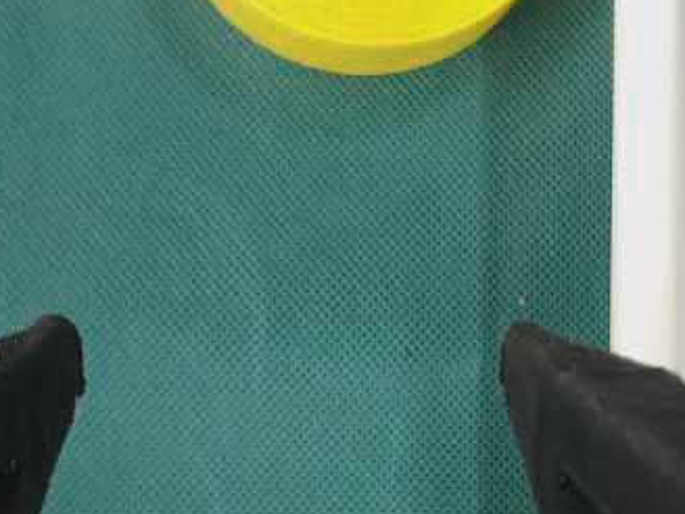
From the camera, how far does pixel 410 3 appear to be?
241 mm

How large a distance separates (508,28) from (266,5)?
51 mm

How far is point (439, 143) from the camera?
0.257 metres

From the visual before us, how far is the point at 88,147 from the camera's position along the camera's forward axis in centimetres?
25.2

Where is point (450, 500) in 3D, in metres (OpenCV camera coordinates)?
(0.020, 0.045, 0.248)

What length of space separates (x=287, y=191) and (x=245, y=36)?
3.0cm

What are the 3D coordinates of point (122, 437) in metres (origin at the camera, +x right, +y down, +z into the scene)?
(-0.040, 0.033, 0.245)

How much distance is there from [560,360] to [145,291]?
5.04 inches

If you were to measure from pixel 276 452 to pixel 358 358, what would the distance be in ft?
0.075

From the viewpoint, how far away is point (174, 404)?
9.71 inches

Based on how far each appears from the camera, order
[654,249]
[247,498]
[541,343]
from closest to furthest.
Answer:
[541,343] → [654,249] → [247,498]

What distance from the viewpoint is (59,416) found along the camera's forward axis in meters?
0.150

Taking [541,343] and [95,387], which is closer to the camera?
[541,343]

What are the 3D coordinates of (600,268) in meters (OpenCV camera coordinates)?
(0.049, 0.002, 0.256)

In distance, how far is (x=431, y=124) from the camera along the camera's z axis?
0.846 feet

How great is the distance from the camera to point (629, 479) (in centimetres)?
11.4

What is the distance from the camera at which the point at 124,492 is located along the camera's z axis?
24.4 cm

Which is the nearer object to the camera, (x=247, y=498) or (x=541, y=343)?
(x=541, y=343)

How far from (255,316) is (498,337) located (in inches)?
1.78

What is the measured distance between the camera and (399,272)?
0.253 m

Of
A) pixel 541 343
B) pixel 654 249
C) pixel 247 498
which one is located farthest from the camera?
pixel 247 498

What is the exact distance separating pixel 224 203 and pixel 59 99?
0.036m
